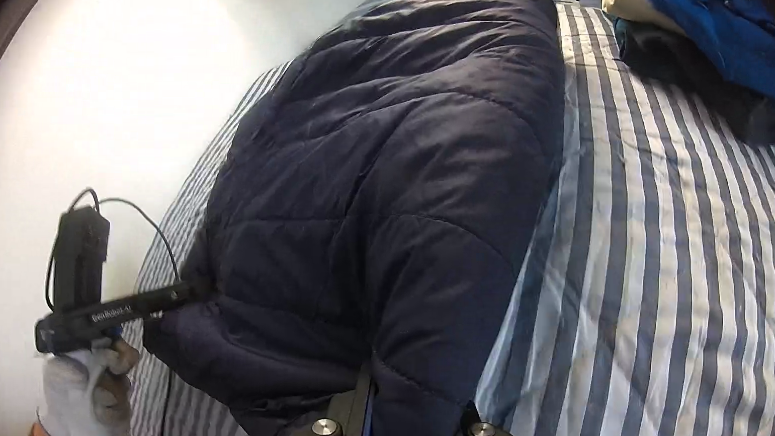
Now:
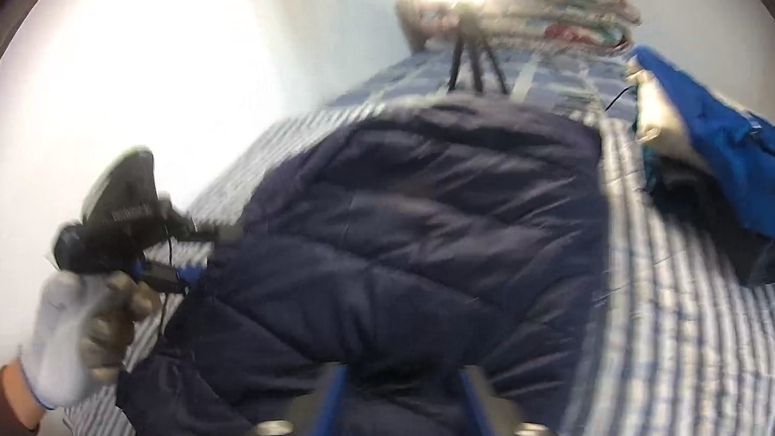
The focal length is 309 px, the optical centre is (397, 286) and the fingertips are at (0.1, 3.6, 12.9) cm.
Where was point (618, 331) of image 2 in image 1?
[602, 174]
